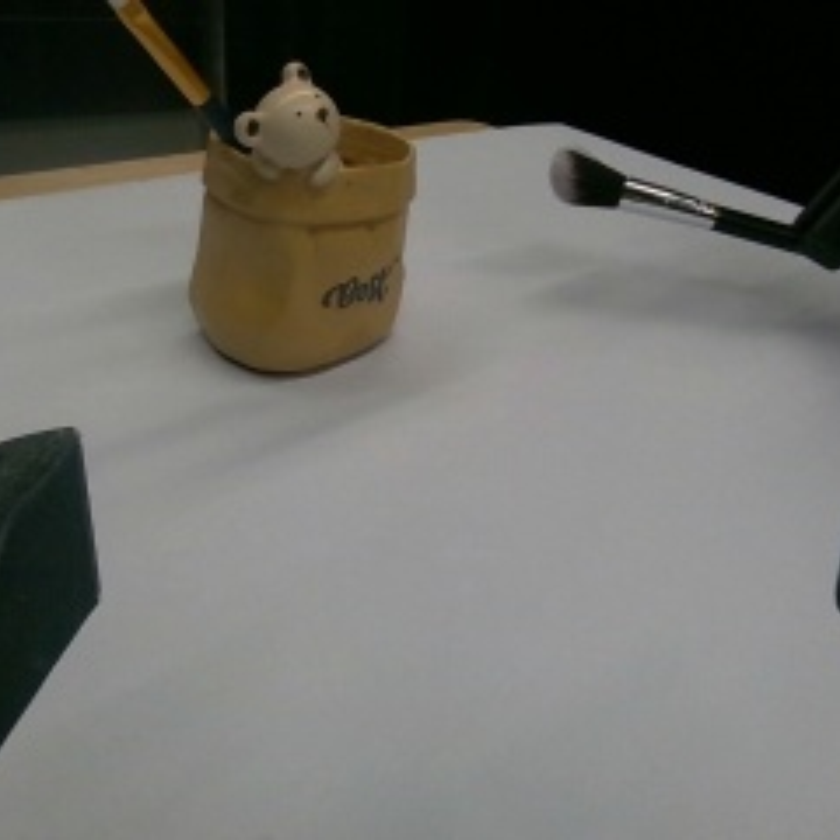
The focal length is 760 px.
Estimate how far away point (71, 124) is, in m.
1.644
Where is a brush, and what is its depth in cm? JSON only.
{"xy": [211, 110], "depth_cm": 24.7}
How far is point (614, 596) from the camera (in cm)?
21.2
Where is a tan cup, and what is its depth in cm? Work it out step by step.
Position in the image: (299, 267)
Edges: (200, 233), (401, 256)
Apparent span = √((401 - 200)² + (256 - 233)²) = 202 px
Actual span ≈ 7.5 cm
Depth = focal length · actual span / apparent span = 760 · 7.5 / 202 = 28.2 cm
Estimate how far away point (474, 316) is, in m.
0.345
